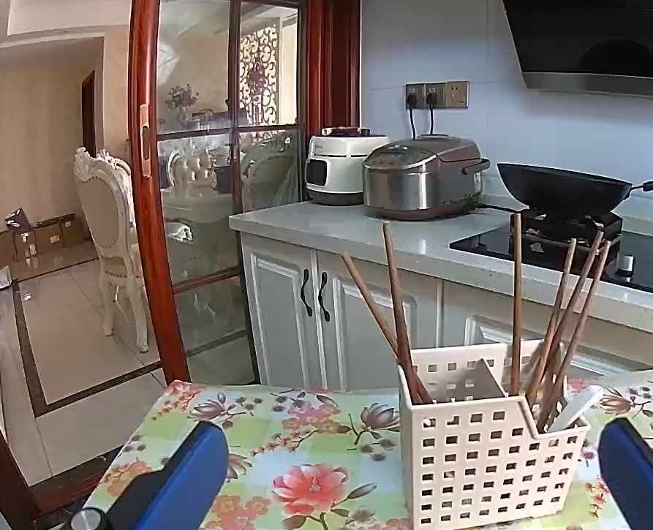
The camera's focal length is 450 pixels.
How far from the camera would you say the spot at (649, 305) is?
A: 0.28 m
B: 0.54 m
C: 2.02 m
D: 1.04 m
B: 0.54 m

Is the spot at (137, 290) at less than 1 m from the camera?
A: Yes
B: No
B: No

How far is the spot at (181, 123) from me, looking through this camera?
A: 4.67 m
B: 8.50 m
C: 2.56 m
D: 1.41 m
D: 1.41 m

